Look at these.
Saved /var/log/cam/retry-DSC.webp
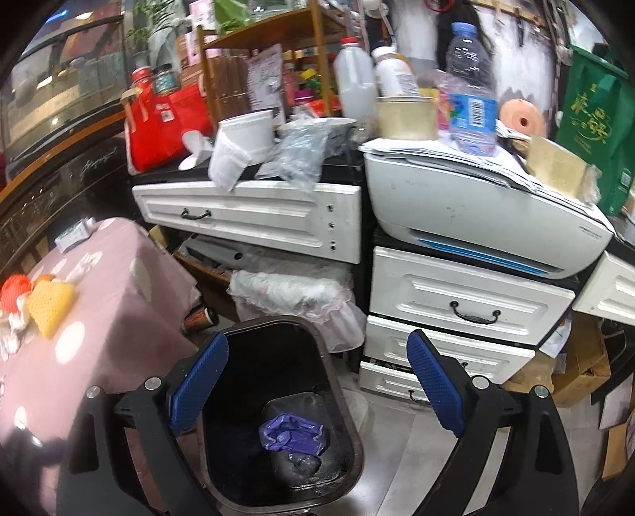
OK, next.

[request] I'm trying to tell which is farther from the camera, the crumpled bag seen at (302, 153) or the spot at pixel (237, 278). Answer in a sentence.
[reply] The spot at pixel (237, 278) is deeper.
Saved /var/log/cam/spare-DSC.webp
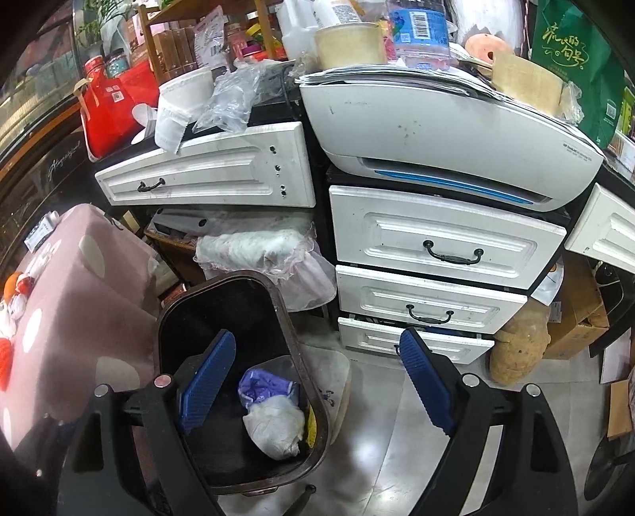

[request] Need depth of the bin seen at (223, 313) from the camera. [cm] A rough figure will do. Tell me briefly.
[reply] 39cm.
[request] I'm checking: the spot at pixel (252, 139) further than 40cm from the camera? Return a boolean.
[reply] False
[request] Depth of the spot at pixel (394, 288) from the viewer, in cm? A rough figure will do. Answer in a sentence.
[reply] The depth is 46cm.
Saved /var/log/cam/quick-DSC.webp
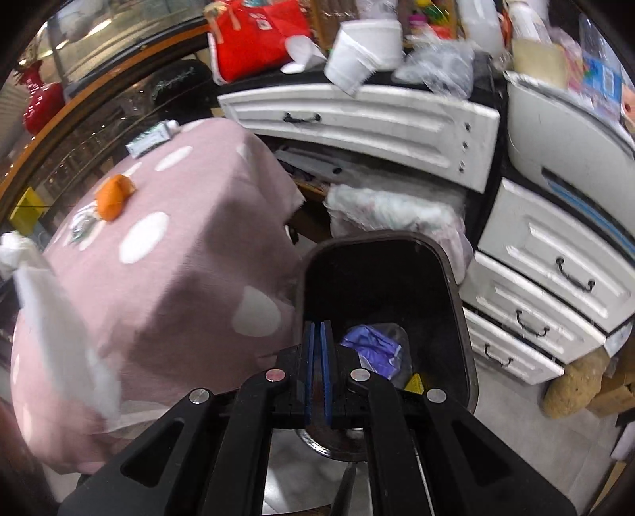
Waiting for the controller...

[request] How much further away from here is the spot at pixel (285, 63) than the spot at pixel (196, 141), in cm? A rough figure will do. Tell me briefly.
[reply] By about 13cm.
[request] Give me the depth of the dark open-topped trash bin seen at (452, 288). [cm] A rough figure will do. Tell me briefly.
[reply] Around 27cm.
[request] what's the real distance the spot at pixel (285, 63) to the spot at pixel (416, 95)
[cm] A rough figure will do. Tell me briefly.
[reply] 40cm
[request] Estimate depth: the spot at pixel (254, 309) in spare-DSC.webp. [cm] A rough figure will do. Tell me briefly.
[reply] About 40cm.
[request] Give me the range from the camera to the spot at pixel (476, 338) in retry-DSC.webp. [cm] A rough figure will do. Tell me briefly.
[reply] About 44cm.
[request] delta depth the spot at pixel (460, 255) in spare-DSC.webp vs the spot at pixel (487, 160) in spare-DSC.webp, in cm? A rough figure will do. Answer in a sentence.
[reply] Depth difference is 16cm.
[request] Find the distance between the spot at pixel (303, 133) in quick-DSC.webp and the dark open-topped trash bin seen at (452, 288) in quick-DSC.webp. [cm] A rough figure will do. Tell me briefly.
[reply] Straight line: 45cm.
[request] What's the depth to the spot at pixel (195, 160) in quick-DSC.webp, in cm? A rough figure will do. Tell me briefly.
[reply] About 27cm from the camera.
